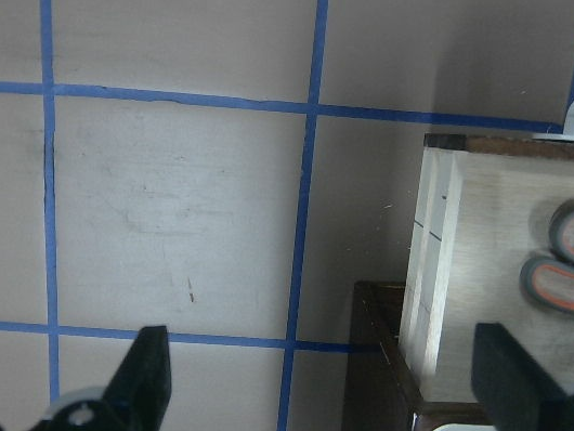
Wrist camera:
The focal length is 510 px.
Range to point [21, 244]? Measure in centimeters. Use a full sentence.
Point [21, 244] lies at roughly 48.9 centimetres from the camera.
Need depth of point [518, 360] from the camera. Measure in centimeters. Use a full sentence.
The camera sees point [518, 360] at a depth of 12.1 centimetres.
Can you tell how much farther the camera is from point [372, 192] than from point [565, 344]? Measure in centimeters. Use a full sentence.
Along the depth axis, point [372, 192] lies beyond point [565, 344] by 9.8 centimetres.
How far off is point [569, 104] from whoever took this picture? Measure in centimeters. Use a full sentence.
The depth at point [569, 104] is 46.8 centimetres.
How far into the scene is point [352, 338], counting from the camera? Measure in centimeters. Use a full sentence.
Looking through the camera, point [352, 338] is about 49.7 centimetres away.
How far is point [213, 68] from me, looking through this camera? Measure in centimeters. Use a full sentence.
The camera is separated from point [213, 68] by 45.3 centimetres.
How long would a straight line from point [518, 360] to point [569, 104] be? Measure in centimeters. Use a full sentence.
Measured point to point, point [518, 360] and point [569, 104] are 42.7 centimetres apart.
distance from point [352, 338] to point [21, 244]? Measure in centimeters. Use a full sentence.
distance from point [352, 338] to point [21, 244] is roughly 33.4 centimetres
